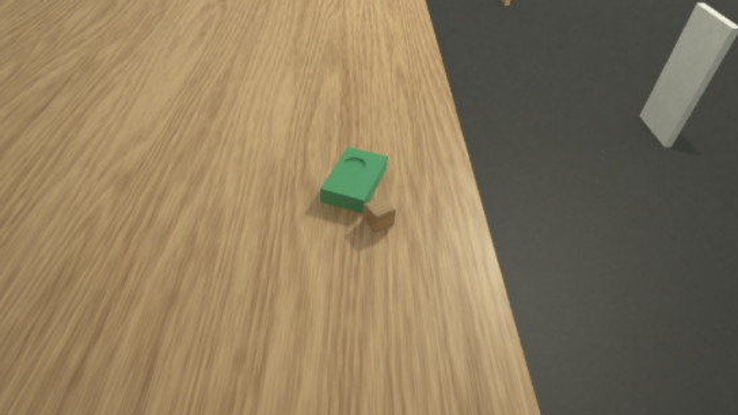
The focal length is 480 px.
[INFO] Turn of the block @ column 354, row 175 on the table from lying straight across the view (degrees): 72°
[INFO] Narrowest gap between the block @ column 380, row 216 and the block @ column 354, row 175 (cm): 0.9cm
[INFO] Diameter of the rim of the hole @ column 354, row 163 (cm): 2.9cm
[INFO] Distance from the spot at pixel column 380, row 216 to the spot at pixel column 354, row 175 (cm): 8.4cm
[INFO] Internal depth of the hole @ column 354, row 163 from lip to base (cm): 0.4cm
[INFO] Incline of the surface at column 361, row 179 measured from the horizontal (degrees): 0°
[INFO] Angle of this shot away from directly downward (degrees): 48°
